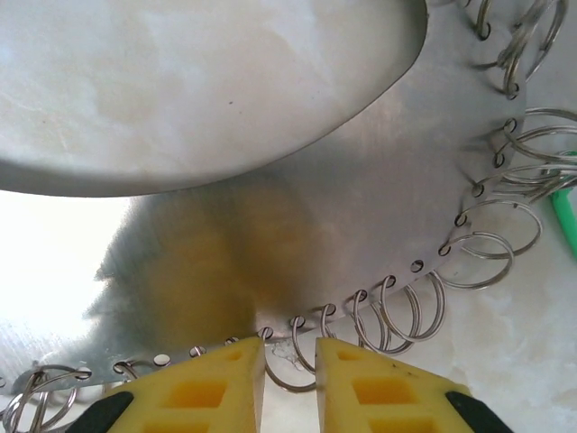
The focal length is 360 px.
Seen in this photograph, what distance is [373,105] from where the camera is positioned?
0.293ft

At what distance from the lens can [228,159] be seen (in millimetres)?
87

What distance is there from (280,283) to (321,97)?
5.0 centimetres

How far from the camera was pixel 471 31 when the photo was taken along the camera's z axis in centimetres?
8.8

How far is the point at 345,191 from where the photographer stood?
95mm

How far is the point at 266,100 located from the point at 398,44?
0.116ft

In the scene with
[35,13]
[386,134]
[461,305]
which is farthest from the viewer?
[461,305]

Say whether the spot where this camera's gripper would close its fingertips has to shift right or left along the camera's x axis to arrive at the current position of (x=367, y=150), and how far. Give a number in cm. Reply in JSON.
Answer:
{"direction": "right", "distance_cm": 2.0}

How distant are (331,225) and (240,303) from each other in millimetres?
33

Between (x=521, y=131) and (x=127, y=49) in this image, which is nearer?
(x=127, y=49)

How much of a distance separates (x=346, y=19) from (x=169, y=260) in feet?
0.238

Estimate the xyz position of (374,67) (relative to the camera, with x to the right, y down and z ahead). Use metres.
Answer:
(0.021, -0.038, 0.087)

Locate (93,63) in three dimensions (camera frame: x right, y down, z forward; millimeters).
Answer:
(-42, -34, 75)

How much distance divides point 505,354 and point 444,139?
9.0 cm

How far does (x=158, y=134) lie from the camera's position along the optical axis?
0.082 metres

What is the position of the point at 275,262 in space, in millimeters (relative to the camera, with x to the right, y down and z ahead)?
(-4, 12, 97)

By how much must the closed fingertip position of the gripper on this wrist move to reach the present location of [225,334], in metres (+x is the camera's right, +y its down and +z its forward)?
(-0.018, -0.003, 0.007)

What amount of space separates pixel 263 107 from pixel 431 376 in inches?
2.71

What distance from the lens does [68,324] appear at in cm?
9.0

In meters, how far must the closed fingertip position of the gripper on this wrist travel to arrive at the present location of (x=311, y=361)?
0.023

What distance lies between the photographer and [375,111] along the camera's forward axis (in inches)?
3.54

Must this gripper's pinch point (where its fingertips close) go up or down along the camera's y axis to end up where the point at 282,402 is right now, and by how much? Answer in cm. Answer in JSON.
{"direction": "down", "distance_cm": 2.5}

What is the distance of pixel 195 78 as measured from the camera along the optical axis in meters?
0.080

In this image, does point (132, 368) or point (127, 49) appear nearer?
point (127, 49)

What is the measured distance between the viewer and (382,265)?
105mm

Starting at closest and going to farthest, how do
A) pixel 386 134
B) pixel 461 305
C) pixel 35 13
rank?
pixel 35 13 → pixel 386 134 → pixel 461 305

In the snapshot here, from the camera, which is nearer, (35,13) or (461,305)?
(35,13)
